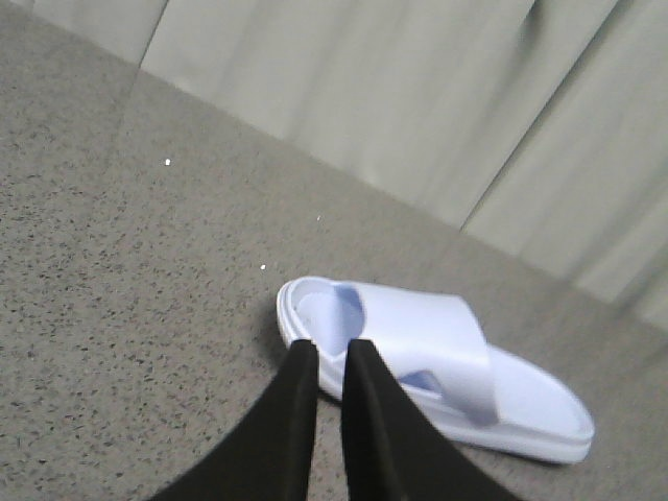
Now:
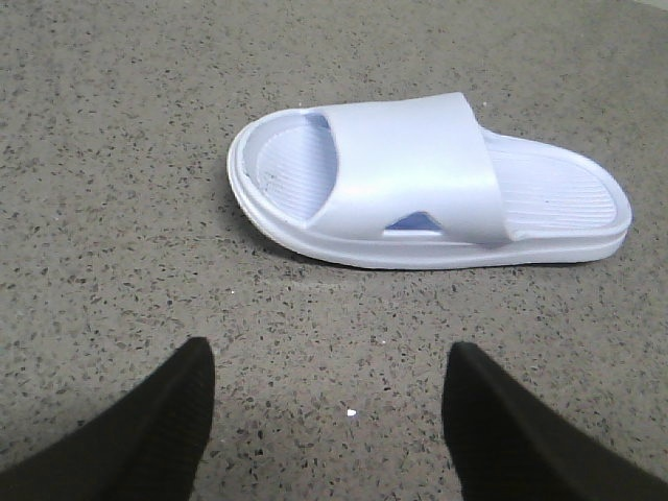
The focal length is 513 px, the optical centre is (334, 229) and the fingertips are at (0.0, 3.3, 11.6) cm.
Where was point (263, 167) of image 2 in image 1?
[301, 311]
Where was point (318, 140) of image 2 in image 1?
[342, 307]
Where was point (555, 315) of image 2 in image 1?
out of view
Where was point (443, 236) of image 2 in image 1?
[442, 400]
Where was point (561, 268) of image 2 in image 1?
[535, 465]
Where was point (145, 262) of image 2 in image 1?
[192, 362]
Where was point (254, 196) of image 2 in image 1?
[297, 326]
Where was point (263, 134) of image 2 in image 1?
[304, 288]
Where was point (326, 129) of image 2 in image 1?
[351, 299]
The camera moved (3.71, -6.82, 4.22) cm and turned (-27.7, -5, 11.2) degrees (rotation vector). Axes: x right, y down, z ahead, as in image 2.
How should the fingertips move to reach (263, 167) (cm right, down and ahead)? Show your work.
In image 1: (301, 311)
Lens distortion: small
Without the rotation = (301, 311) rotated by (27.7, 5, -11.2) degrees = (338, 58)
Parallax in y = 58 - 167 = -109 px
Pixels from centre = 58 - 229 = -171 px
Depth = (focal length · move down - pixels from centre · move ahead) / parallax = (513 · (-6.82) - (-171) · 4.22) / (-109) = (-3498.66 - (-721.62)) / (-109) = -2777.04 / (-109) = 25.5 cm
Right of the camera = (x - centre x) · depth / focal length = (263 - 334) · 25.5 / 513 = -3.5 cm
Down from the camera = (y - centre y) · depth / focal length = (167 - 229) · 25.5 / 513 = -3.1 cm
Offset = (right, down, depth) - fingertips = (-3.5, -3.1, 25.5) - (0.0, 3.3, 11.6) = (-3.5, -6.4, 13.9) cm
Is that point where the fingertips would close? no
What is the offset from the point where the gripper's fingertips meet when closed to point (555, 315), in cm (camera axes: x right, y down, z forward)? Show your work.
In image 1: out of view, so can't triangulate
Estimated depth ≈ 28.1 cm
Right of the camera = (x - centre x) · depth / focal length = (555 - 334) · 28.1 / 513 = 12.1 cm
Down from the camera = (y - centre y) · depth / focal length = (315 - 229) · 28.1 / 513 = 4.7 cm
Offset = (right, down, depth) - fingertips = (12.1, 4.7, 28.1) - (0.0, 3.3, 11.6) = (12.1, 1.4, 16.5) cm
Is that point where the fingertips would close? no
